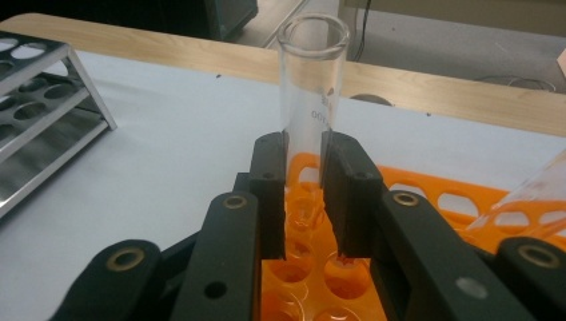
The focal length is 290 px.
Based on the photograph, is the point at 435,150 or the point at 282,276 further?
the point at 435,150

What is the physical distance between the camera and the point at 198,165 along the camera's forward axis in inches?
8.49

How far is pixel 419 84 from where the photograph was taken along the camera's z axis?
1.039 feet

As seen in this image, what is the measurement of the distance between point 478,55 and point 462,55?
94 mm

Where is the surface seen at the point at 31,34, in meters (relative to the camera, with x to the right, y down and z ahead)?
(-0.351, -0.176, 0.403)

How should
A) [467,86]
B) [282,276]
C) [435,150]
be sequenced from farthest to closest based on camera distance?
[467,86], [435,150], [282,276]

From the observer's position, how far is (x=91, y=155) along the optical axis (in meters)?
0.222

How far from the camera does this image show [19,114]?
0.618 ft

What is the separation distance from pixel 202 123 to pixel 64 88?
9.8 centimetres

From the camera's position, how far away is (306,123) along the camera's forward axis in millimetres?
68

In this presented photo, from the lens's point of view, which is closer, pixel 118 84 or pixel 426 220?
pixel 426 220

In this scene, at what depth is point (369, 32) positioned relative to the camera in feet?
6.188

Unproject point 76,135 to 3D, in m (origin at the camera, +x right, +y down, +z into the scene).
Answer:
(-0.154, -0.018, 0.216)

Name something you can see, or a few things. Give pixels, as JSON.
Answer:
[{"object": "clear test tube", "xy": [311, 74]}, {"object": "orange rack", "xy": [427, 194]}]

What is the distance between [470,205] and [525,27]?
1.385 metres

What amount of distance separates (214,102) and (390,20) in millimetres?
2134

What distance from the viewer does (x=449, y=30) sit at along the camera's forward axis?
191.2 centimetres

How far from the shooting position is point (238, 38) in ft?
5.802
